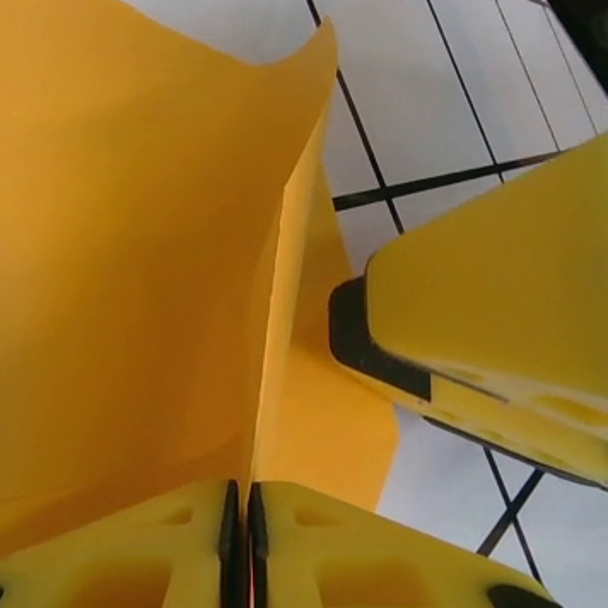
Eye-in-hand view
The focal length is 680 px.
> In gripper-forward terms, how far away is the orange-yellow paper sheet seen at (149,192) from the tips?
5.6 cm.
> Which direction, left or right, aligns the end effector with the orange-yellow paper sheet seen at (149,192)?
Left.
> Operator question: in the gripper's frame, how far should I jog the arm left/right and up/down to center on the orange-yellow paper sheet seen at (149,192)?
Left 1.9 cm / up 2.6 cm.
